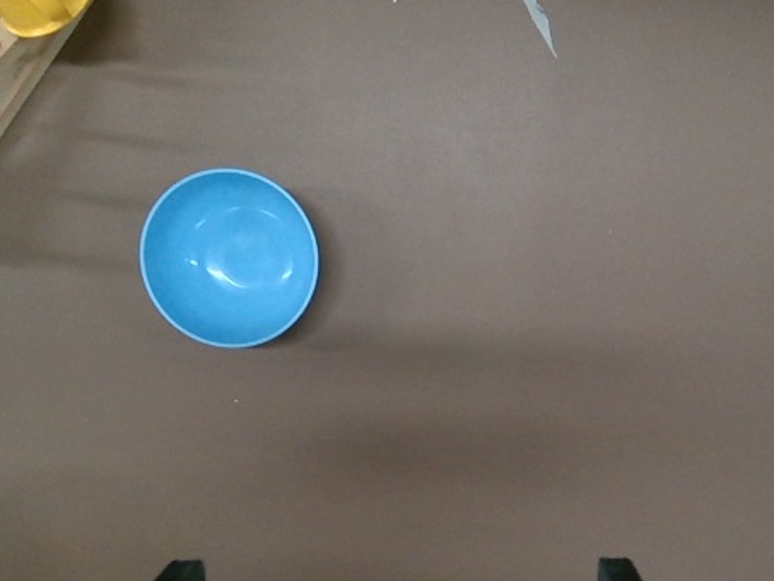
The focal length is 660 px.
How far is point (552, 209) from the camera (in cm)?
54.1
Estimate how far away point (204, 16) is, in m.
0.521
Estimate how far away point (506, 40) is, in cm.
52.3
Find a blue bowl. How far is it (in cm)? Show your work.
Location: (229, 253)
Opposite edges: (164, 193), (292, 322)
Span in pixels = √((292 - 164)² + (322 - 193)²) = 182 px
Actual span ≈ 13.5 cm
Distance = focal length · actual span / span in pixels = 660 · 13.5 / 182 = 49.0 cm
